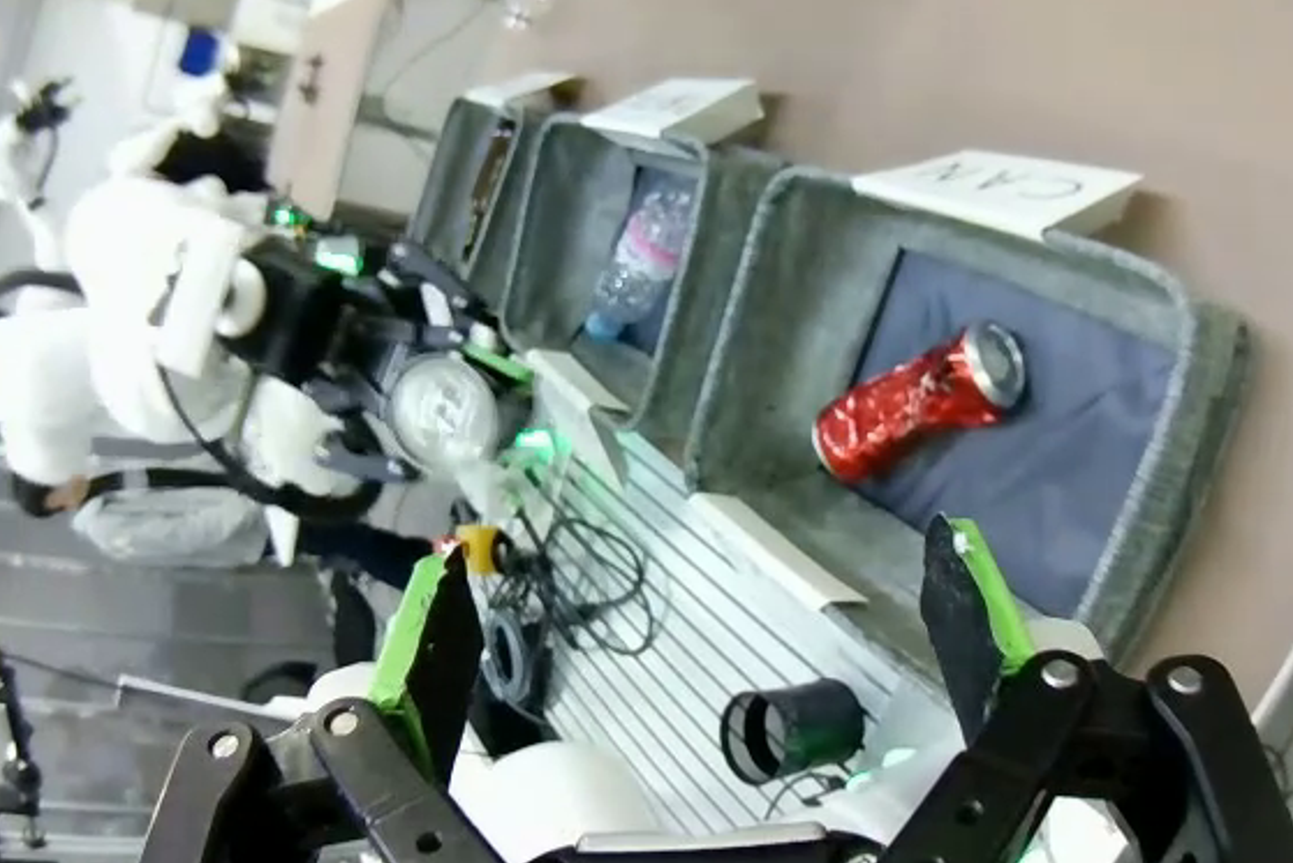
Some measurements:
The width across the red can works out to four centimetres.
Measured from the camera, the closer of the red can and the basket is the basket.
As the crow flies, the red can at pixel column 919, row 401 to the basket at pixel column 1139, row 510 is seventeen centimetres.
